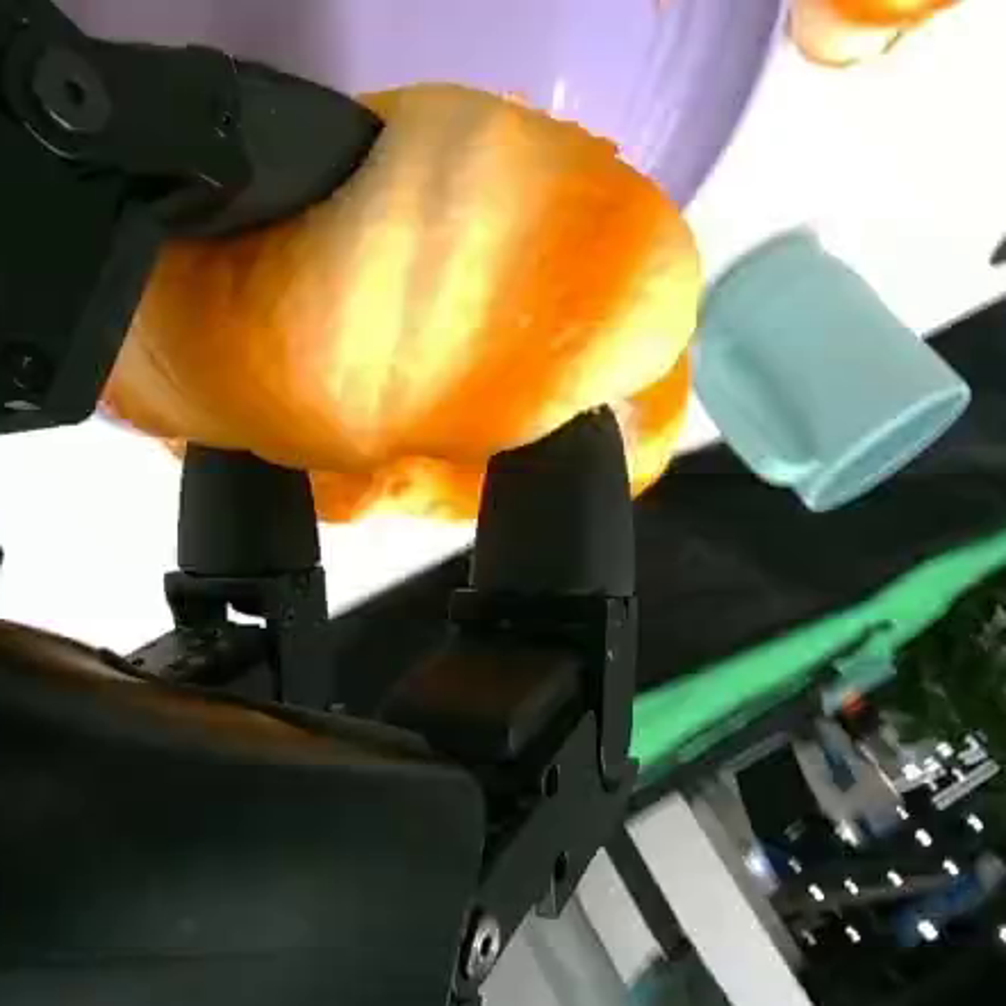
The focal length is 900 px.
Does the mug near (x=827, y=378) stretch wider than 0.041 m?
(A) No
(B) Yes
(B) Yes
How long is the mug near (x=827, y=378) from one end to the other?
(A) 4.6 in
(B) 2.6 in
(A) 4.6 in
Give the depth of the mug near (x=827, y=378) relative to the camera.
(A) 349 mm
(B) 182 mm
(A) 349 mm
